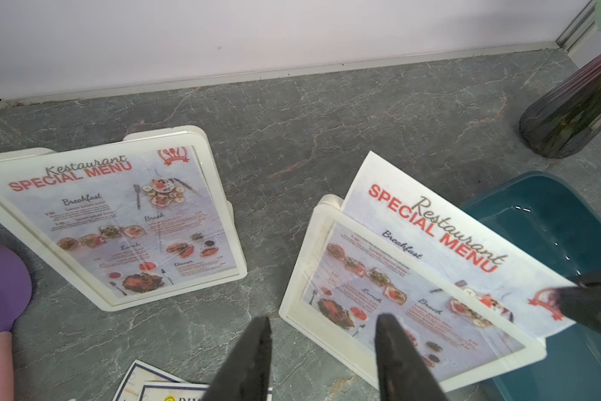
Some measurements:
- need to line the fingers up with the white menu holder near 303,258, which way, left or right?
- left
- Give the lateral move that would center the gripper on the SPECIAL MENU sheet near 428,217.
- 0.065 meters right
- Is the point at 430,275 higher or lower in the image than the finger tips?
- higher
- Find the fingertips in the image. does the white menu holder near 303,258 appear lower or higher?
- higher
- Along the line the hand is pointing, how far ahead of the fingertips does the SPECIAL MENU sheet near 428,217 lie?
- 0.076 meters
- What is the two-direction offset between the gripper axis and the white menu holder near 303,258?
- 0.012 meters left / 0.093 meters down
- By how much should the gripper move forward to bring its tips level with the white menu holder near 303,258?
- 0.131 meters
